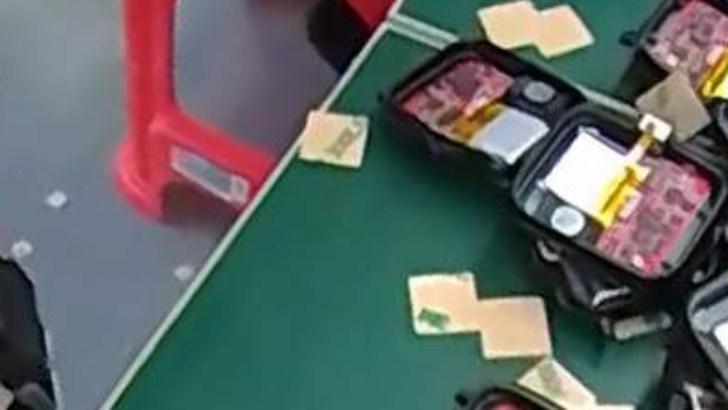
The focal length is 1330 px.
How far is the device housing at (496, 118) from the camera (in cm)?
32.6
